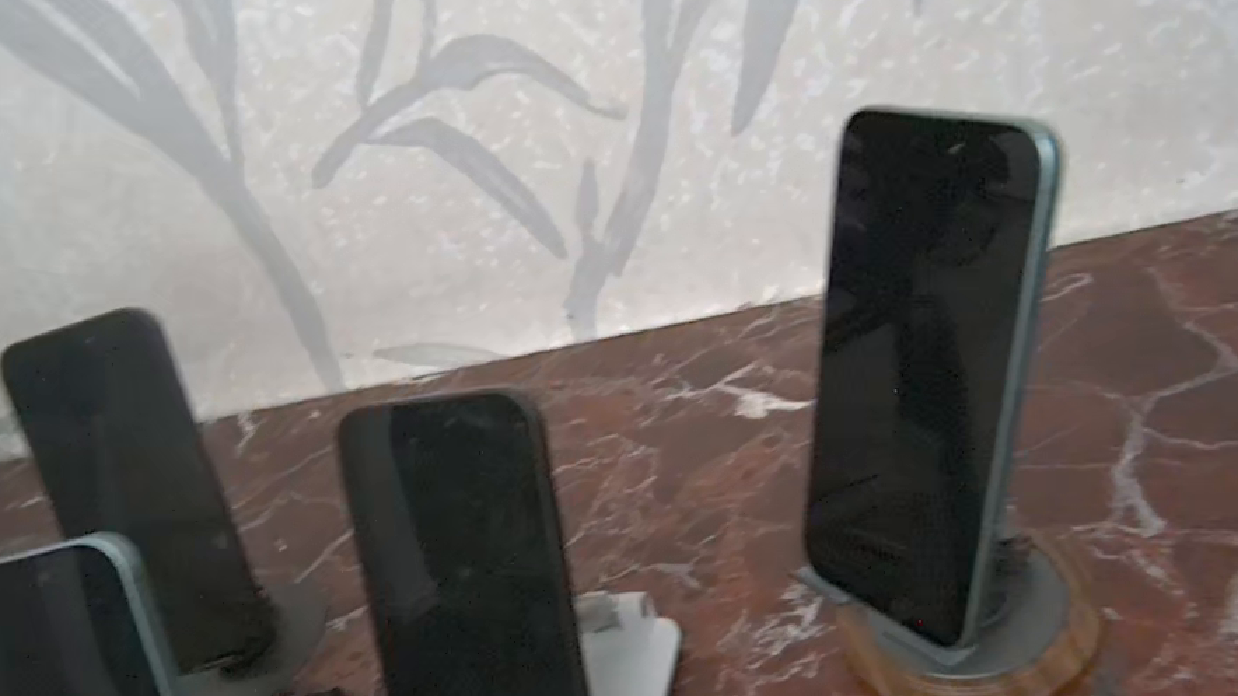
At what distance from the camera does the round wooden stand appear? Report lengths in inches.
12.6
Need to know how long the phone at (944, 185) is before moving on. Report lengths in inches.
5.7
